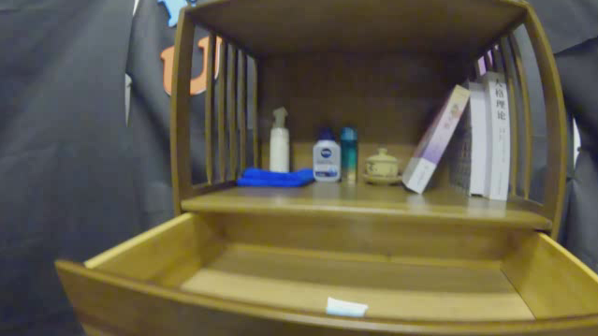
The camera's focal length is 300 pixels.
Q: Pixel (471, 86) or the white spray bottle at (279, 141): which one is nearer the camera?
A: That's pixel (471, 86).
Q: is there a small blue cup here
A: no
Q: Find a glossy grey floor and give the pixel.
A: I can't spot any glossy grey floor.
Q: Depth reading at pixel (488, 274) in millimeters?
A: Looks like 388 mm.
Q: Along the viewing direction, how far away is pixel (454, 243) in millimeters?
A: Maybe 424 mm.
